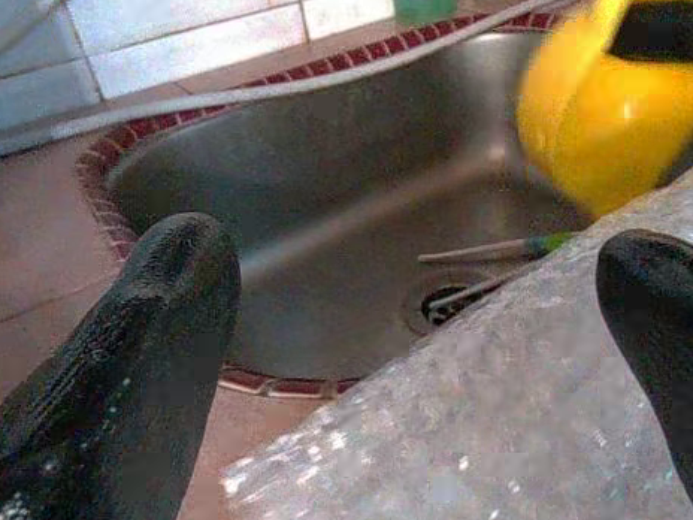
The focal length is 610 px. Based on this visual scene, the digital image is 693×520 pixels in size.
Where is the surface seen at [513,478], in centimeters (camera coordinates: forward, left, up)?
(12.6, -3.5, -4.6)

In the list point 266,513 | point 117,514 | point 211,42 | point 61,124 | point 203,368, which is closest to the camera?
point 117,514

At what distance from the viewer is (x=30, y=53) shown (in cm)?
45.9

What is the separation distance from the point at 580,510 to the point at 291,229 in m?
0.417

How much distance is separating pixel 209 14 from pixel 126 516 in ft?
1.694

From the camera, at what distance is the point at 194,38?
0.516 meters

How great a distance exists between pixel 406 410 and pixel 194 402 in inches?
2.54

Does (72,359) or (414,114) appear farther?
(414,114)

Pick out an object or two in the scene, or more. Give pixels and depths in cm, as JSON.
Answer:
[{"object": "utensil", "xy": [490, 248], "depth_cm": 50.7}, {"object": "cup", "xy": [610, 103], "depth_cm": 27.0}]

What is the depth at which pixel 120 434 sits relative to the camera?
2.47 inches

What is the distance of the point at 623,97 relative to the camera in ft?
0.874

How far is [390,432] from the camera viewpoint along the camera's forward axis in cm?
13.3

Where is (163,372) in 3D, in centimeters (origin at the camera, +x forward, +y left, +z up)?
(7.2, 2.1, -1.3)

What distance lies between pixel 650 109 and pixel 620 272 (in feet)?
0.678

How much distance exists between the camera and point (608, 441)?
0.425 feet

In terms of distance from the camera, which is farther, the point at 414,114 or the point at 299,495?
the point at 414,114

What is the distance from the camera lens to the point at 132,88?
19.86 inches

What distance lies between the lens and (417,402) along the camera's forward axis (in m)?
0.137
